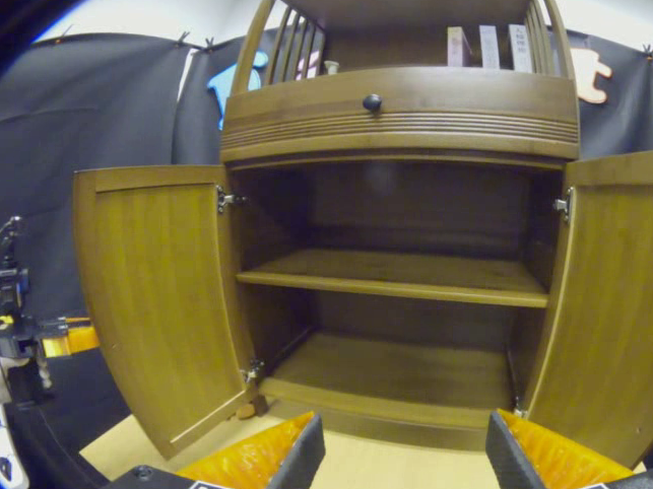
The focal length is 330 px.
- farther item, the spot at pixel (337, 369) vs the spot at pixel (405, 121): the spot at pixel (337, 369)
- the brown double-door shoe cabinet near (404, 113) z-depth: 410 mm
- the spot at pixel (464, 235) depth (from camera): 713 mm
- the spot at pixel (568, 417) depth value: 257 mm
